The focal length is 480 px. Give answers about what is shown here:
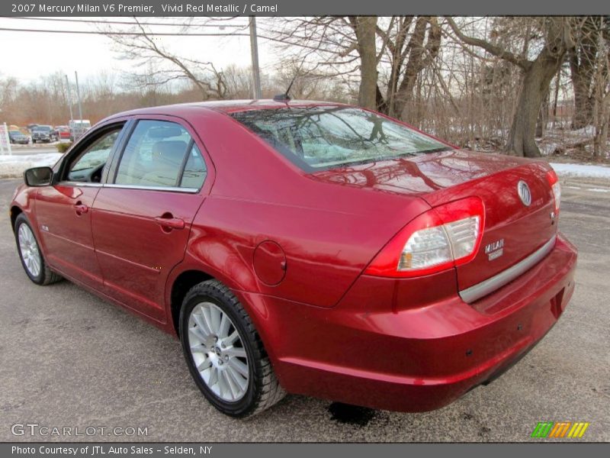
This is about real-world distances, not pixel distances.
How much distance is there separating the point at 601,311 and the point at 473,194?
2.23 meters

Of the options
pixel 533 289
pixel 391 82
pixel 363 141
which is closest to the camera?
pixel 533 289

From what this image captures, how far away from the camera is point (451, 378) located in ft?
5.91

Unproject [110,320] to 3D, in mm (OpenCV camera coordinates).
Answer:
(-1518, 710, 3738)

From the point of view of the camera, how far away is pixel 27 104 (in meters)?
73.0

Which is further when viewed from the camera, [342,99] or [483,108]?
[342,99]

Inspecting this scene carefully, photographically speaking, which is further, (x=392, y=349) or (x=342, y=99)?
(x=342, y=99)

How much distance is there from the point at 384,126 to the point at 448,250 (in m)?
1.52

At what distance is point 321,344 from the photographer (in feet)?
6.47

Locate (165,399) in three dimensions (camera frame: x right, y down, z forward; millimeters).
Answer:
(-770, 943, 2656)

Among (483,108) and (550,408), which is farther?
(483,108)

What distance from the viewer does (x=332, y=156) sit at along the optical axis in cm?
248

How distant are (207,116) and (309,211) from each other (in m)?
1.06

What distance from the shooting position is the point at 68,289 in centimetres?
446

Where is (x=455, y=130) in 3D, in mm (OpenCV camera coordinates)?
(5159, -3383, 16438)

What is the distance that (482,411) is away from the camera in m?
2.41

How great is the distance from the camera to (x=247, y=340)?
2.21 metres

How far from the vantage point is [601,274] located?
422 cm

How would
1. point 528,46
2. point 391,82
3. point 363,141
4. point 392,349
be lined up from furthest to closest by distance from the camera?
1. point 391,82
2. point 528,46
3. point 363,141
4. point 392,349

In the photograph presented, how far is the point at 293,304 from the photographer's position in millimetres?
1999

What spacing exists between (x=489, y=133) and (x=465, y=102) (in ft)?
4.78

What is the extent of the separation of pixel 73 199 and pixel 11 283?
1.87 metres

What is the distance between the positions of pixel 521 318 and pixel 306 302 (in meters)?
0.91
